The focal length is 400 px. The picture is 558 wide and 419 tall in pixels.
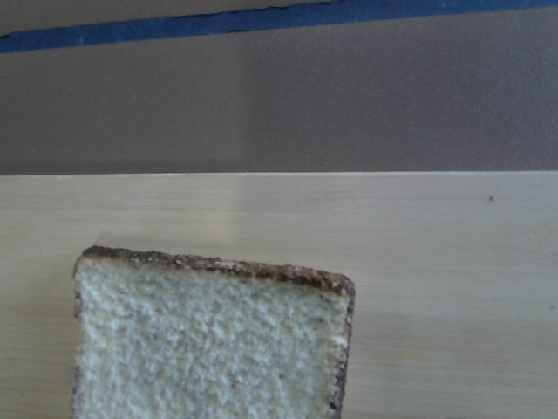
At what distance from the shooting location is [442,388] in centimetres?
15.1

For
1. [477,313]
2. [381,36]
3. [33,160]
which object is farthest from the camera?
[33,160]

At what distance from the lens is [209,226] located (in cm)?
16.7

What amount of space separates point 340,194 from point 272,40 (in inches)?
2.99

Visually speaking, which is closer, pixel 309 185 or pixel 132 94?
pixel 309 185

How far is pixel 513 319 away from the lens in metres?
0.149

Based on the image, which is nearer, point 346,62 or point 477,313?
point 477,313

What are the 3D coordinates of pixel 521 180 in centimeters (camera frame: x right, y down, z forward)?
(9.1, -1.0, 15.1)

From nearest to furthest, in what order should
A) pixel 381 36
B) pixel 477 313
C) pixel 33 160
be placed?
pixel 477 313 < pixel 381 36 < pixel 33 160

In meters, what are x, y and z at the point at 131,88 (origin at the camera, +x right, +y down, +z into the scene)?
(-0.069, -0.056, 0.188)

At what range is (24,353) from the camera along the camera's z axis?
0.584ft

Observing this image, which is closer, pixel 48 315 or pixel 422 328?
pixel 422 328

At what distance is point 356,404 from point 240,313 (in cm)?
5.7

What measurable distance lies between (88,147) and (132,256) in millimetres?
63

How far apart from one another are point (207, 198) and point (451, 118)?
0.106 m

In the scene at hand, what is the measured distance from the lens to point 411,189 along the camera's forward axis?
156 mm

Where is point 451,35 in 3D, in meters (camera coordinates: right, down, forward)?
(0.071, -0.071, 0.167)

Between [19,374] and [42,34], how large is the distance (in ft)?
0.523

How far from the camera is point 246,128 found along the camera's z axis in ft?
0.588

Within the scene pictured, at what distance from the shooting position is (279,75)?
17.7 cm

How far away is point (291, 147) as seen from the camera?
0.176m

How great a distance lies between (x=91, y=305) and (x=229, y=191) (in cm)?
7.1

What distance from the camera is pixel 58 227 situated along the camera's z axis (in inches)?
6.96
